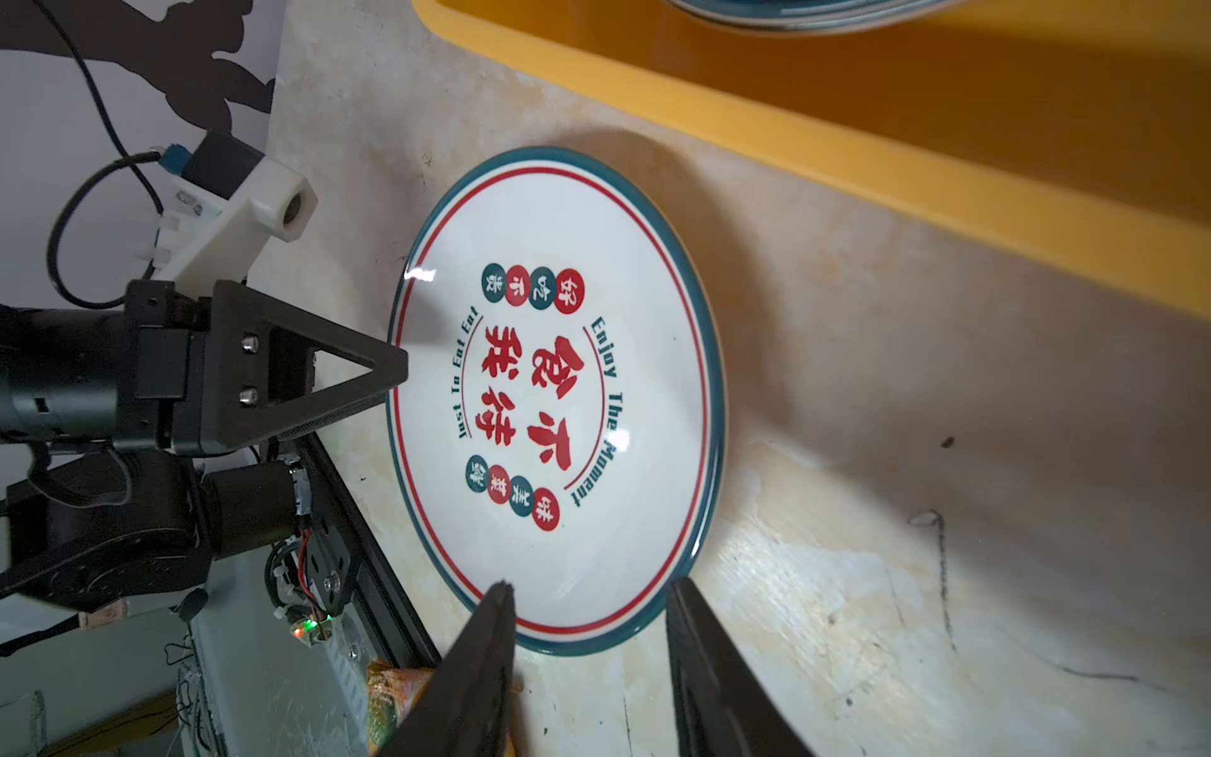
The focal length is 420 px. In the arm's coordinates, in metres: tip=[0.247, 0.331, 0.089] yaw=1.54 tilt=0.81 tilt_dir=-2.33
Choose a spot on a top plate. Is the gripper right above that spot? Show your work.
Top plate: pixel (557, 408)
Spot straight below the gripper: (690, 530)
Offset right in the image ~ -0.069 m
Offset up in the image ~ 0.034 m
Image right, in the arm's axes = (cos(yaw), sin(yaw)) = (cos(1.54), sin(1.54)) = (0.031, 1.000)
Image up, in the arm's axes = (-sin(yaw), cos(yaw)) = (-1.000, 0.031)
Move = offset right * image right + offset up * image up = -0.069 * (0.031, 1.000) + 0.034 * (-1.000, 0.031) = (-0.036, -0.068) m
Goal = tip + move = (0.247, 0.331) + (-0.036, -0.068) = (0.211, 0.263) m
Distance to move = sqrt((-0.036)**2 + (-0.068)**2) = 0.077 m
Lined up (within 0.02 m)? 0.077 >= 0.02, so no
